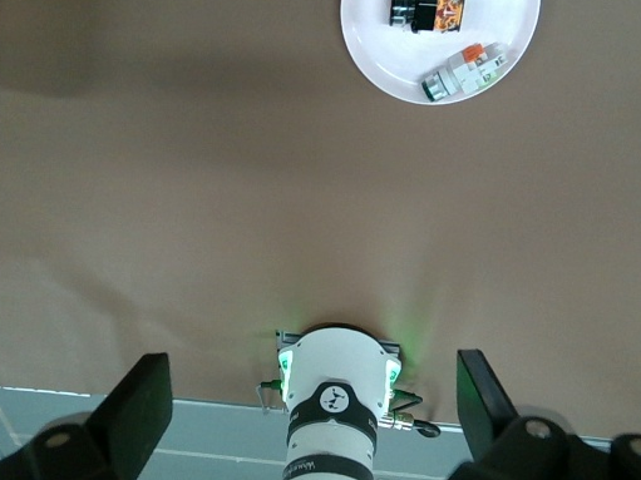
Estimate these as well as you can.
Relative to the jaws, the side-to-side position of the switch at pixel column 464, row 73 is 0.13 m right.
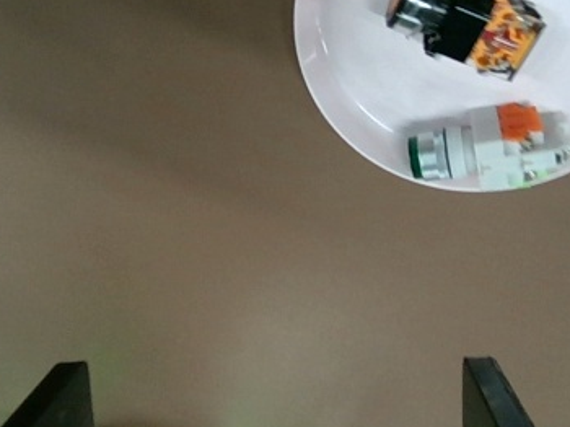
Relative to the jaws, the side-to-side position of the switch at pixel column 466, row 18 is 0.08 m right.
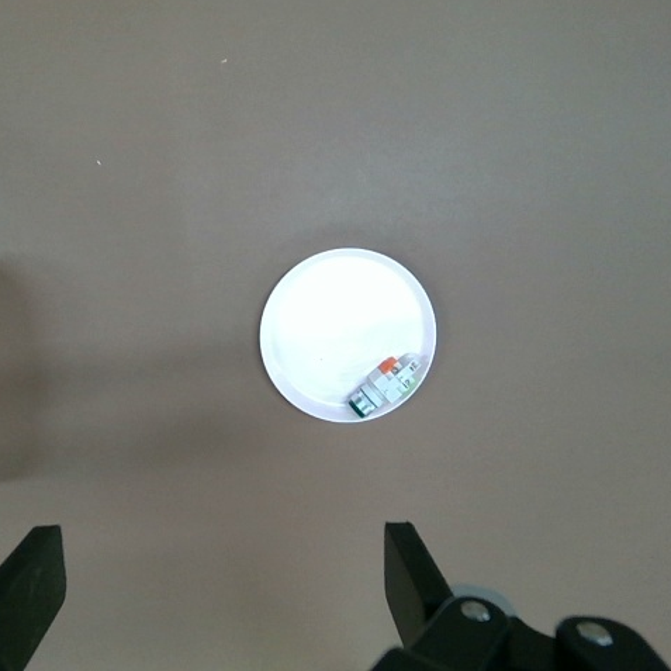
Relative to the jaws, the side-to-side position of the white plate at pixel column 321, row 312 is 0.08 m right.
